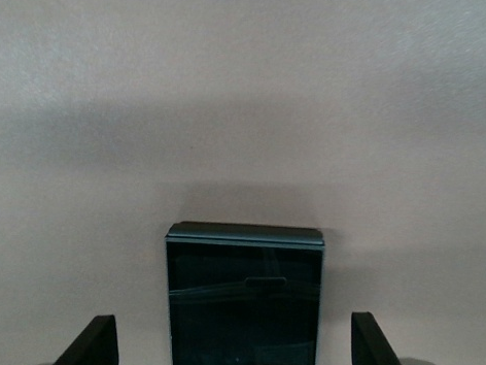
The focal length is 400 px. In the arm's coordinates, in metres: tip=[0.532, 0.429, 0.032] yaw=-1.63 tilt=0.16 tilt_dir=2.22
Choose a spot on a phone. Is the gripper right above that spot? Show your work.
Phone: at (243, 309)
Spot straight below the gripper: (240, 300)
Gap right in the image: about 0.001 m
Gap up in the image: about -0.005 m
Image right, in the arm's axes = (cos(yaw), sin(yaw)) = (cos(-1.63), sin(-1.63)) = (-0.059, -0.998)
Image up, in the arm's axes = (-sin(yaw), cos(yaw)) = (0.998, -0.059)
Move = gap right * image right + gap up * image up = 0.001 * (-0.059, -0.998) + (-0.005) * (0.998, -0.059) = (-0.005, -0.001) m
Goal = tip + move = (0.532, 0.429) + (-0.005, -0.001) = (0.527, 0.428) m
Distance to move = sqrt((-0.005)^2 + (-0.001)^2) = 0.005 m
Lined up (within 0.02 m)? 0.005 < 0.02, so yes
